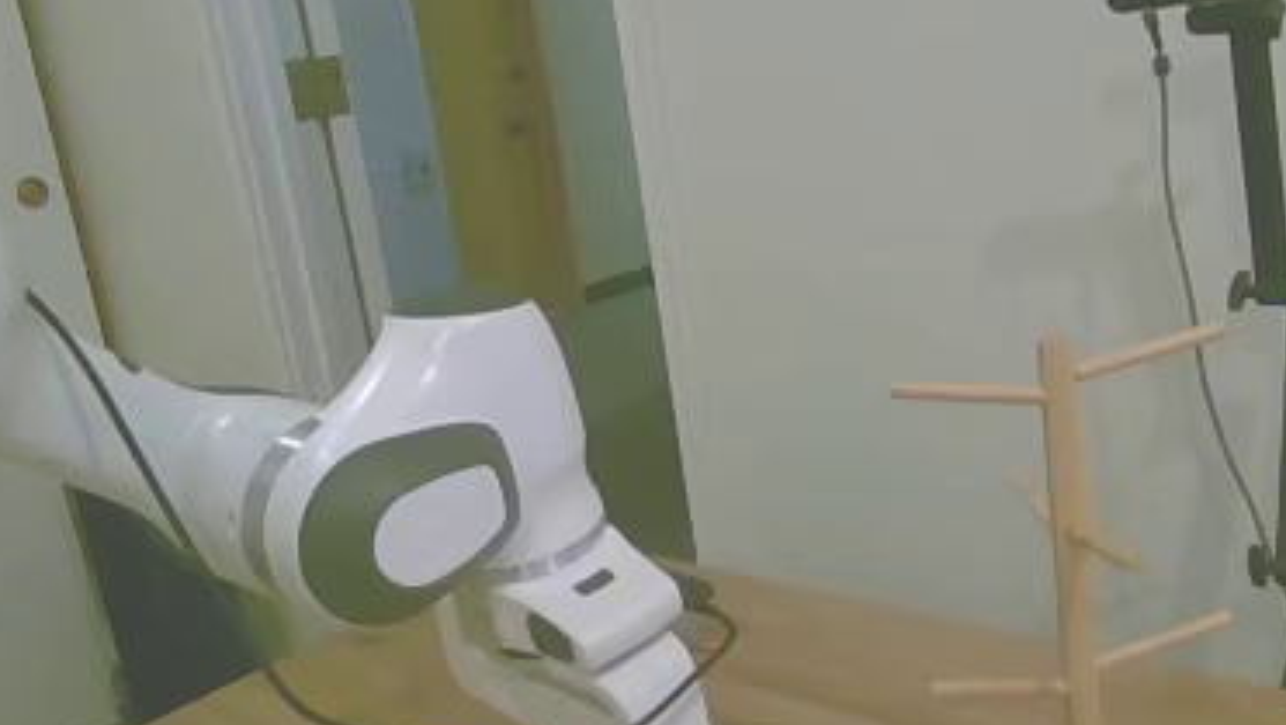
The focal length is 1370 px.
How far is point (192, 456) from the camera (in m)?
0.647
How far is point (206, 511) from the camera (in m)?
0.635
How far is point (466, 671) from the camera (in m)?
0.797
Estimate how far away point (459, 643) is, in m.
0.789
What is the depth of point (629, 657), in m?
0.670
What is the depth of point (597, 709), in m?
0.694
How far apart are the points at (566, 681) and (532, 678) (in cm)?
3.2
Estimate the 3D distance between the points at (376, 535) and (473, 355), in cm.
9.8
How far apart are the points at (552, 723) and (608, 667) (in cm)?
9.5
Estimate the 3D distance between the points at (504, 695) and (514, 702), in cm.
1.0
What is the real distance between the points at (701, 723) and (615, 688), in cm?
5.5
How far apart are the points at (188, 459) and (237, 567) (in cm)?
5.9
